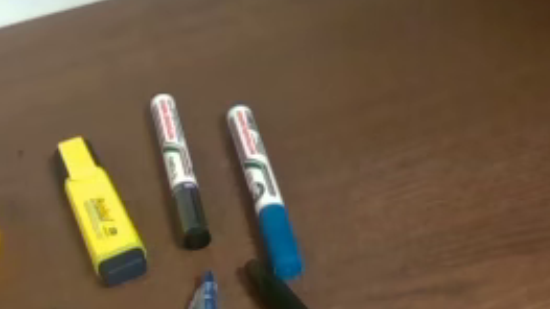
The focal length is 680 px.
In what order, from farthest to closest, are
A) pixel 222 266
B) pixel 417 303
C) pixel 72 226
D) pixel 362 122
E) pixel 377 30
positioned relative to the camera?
pixel 377 30, pixel 362 122, pixel 72 226, pixel 222 266, pixel 417 303

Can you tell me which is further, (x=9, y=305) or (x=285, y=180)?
(x=285, y=180)

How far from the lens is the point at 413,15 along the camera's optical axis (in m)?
0.530

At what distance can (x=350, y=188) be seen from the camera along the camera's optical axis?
14.81 inches

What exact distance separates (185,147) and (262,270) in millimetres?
102

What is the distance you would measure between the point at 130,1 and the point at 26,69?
0.131 meters

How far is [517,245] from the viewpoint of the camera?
0.336 m

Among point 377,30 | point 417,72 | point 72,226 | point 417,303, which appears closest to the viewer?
point 417,303

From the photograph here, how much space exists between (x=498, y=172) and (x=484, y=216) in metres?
0.036

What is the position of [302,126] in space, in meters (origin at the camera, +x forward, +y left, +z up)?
(0.426, -0.016, 0.018)

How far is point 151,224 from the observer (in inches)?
14.44

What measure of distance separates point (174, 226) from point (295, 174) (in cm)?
7.5

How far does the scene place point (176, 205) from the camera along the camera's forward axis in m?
0.359

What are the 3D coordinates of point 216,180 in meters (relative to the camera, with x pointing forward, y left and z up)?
(0.392, 0.034, -0.015)

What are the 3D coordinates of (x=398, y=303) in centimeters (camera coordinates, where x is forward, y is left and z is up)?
(31.4, -5.4, -6.6)

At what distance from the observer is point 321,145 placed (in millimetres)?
409

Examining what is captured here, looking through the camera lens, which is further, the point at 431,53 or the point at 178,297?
the point at 431,53

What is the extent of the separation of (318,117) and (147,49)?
0.555 ft

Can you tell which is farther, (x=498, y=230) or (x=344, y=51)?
(x=344, y=51)

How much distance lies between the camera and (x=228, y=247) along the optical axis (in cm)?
34.8

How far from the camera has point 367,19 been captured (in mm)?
531

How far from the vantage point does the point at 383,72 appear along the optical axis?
0.467 meters

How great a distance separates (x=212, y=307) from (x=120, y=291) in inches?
2.10
